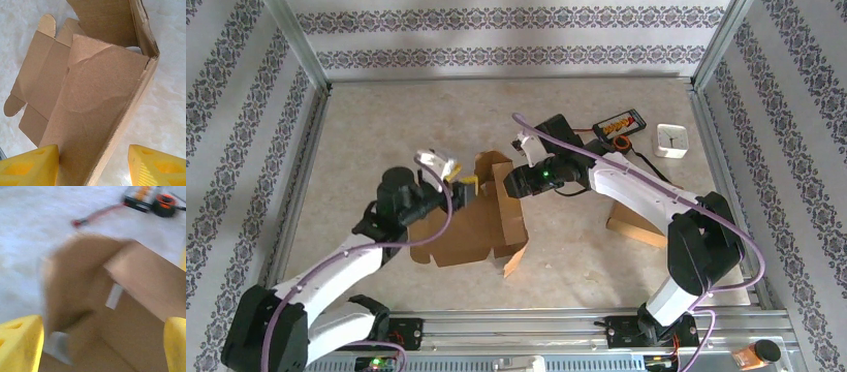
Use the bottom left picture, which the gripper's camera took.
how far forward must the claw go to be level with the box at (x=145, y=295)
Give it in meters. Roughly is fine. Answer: about 0.06 m
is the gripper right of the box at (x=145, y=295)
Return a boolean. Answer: false
